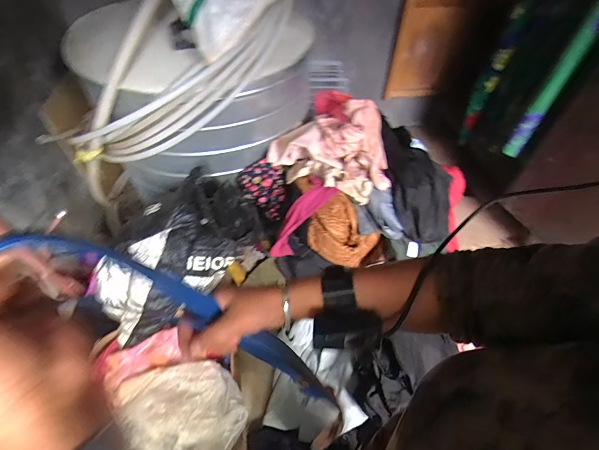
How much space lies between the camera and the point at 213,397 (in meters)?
0.947

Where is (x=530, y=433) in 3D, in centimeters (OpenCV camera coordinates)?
(13.8, 12.4, 19.0)

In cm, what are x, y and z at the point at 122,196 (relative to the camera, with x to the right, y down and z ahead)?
(-102.8, -16.5, 185.3)

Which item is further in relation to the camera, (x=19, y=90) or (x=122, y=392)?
(x=19, y=90)

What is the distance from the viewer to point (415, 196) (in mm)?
1037

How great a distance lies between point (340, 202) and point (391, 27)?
147.0cm

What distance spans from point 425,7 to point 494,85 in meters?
0.545

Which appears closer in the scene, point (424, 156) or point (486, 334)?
point (486, 334)

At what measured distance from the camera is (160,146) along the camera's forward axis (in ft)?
3.703

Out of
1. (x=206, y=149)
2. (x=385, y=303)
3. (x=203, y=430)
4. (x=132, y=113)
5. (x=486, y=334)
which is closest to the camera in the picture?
(x=486, y=334)

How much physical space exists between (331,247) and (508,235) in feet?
3.560

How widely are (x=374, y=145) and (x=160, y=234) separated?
777mm

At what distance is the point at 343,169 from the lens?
3.597ft

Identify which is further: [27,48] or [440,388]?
[27,48]

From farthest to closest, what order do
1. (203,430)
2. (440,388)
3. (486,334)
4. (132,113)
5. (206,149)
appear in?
(206,149)
(132,113)
(203,430)
(486,334)
(440,388)

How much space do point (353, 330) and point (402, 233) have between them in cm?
79.2

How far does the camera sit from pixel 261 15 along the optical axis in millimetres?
1034

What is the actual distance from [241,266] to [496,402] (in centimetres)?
105.5

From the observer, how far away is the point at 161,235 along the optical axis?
3.192 feet

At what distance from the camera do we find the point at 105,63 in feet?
3.078

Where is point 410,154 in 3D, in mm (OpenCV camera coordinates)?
(384, -244, 1104)

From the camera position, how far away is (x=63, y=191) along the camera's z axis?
4.608 ft

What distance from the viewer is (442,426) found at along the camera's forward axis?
22.8 centimetres
